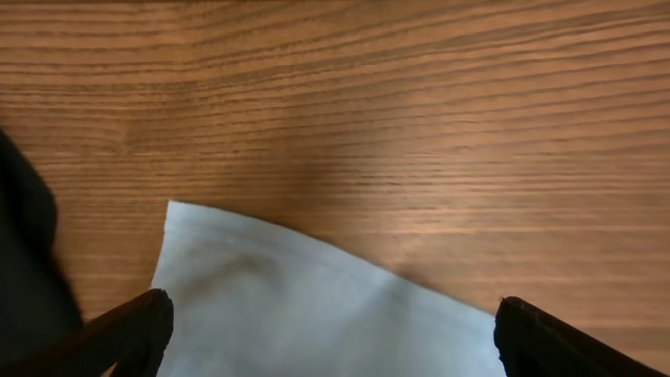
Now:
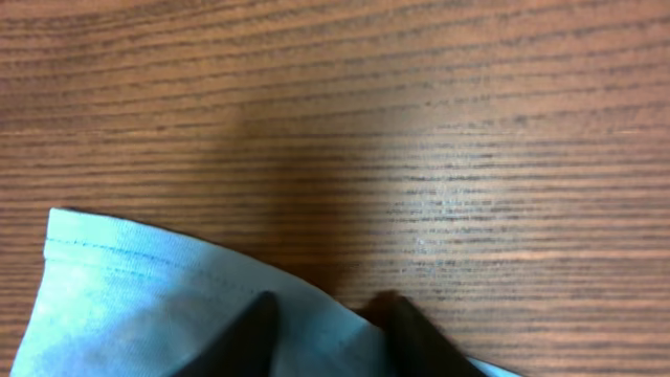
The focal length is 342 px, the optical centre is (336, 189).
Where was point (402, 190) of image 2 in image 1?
[384, 190]
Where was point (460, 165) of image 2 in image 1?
[419, 176]
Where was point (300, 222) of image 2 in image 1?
[323, 209]
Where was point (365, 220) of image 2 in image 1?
[362, 208]
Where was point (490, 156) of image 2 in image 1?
[437, 170]
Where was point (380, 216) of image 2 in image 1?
[371, 206]
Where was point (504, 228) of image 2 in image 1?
[445, 214]
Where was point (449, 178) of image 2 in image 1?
[413, 183]
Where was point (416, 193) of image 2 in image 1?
[392, 192]
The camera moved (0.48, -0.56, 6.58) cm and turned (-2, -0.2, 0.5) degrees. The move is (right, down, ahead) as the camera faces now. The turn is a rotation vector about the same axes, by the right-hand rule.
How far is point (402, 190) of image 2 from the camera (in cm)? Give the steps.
Match in image 1: (384, 190)
Lens distortion: small
With the camera's turn undone = (384, 190) rotated by (2, 0.2, -0.5) degrees = (385, 178)
Disparity in x = 385 - 402 = -17 px
Pixels from centre = 385 - 336 = 49 px
Depth = (focal length × move right - pixels from centre × move ahead) / disparity = (342 × 0.48 - 49 × 6.58) / (-17) = (164.16 - 322.42) / (-17) = -158.26 / (-17) = 9.3 cm
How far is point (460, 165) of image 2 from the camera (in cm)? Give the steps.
Match in image 1: (419, 176)
Lens distortion: small
With the camera's turn undone = (419, 176) rotated by (2, 0.2, -0.5) degrees = (420, 163)
Disparity in x = 420 - 460 = -40 px
Pixels from centre = 420 - 336 = 84 px
Depth = (focal length × move right - pixels from centre × move ahead) / disparity = (342 × 0.48 - 84 × 6.58) / (-40) = (164.16 - 552.72) / (-40) = -388.56 / (-40) = 9.7 cm
